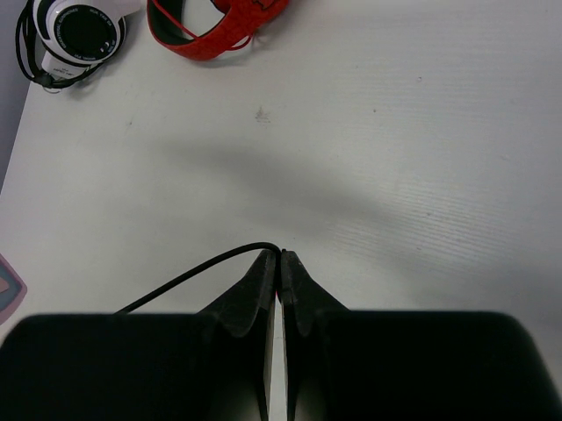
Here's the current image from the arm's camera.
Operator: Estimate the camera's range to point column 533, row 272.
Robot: 0.211 meters.
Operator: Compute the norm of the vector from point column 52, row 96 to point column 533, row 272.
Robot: 0.635 meters.
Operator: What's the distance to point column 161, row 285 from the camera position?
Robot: 0.363 meters.
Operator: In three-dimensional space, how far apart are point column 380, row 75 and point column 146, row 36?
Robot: 0.315 meters.
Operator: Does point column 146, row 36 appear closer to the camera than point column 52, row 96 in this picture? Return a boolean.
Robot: True
